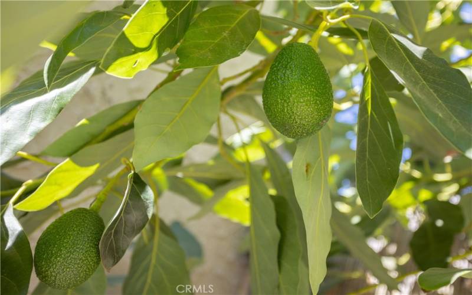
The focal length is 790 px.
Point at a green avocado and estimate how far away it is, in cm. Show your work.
Pixel: (297, 91)
Edges: (297, 43), (298, 137)
Size in the image = √((298 - 297)² + (137 - 43)²) = 94 px
True size ≈ 9.5 cm
Distance = focal length × true size / size in the image = 790 × 9.5 / 94 = 79.8 cm
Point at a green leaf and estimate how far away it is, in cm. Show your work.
Pixel: (376, 146)
Edges: (374, 72), (374, 215)
Size in the image = 215 - 72 = 143 px
True size ≈ 15.3 cm
Distance = focal length × true size / size in the image = 790 × 15.3 / 143 = 84.5 cm
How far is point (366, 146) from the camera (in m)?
0.843
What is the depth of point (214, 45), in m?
0.802
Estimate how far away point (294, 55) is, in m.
0.803
